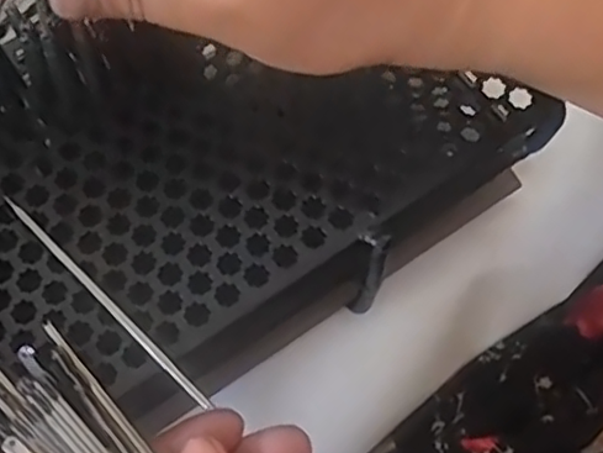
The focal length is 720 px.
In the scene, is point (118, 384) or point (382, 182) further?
point (382, 182)

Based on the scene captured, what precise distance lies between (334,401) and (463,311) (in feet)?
0.24

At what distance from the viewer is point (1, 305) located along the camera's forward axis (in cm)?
24.3

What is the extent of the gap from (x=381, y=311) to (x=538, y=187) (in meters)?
0.09

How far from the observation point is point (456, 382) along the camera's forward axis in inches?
13.75

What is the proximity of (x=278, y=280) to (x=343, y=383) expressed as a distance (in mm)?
93

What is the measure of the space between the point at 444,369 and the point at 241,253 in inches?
5.41

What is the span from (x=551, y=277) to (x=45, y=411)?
240 mm

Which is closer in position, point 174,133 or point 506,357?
point 174,133

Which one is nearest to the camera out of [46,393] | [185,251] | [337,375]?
[46,393]

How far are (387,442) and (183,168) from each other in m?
0.17

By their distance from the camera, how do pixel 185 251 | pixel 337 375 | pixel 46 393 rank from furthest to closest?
pixel 337 375, pixel 185 251, pixel 46 393

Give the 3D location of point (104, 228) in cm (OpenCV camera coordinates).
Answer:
(-7.0, 0.1, 25.4)

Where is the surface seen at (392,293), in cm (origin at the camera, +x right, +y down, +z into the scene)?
(4.0, 2.9, 31.9)

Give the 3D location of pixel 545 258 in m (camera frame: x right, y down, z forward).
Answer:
(0.116, 0.015, 0.347)

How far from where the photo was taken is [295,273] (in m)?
0.25

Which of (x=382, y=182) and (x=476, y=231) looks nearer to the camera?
(x=382, y=182)

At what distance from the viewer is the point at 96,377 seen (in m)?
0.23

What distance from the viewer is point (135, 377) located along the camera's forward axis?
0.23 metres

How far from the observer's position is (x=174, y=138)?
0.874 ft

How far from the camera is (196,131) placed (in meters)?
0.27

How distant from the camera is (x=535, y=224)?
0.34 meters

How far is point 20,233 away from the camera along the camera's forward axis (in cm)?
25.2
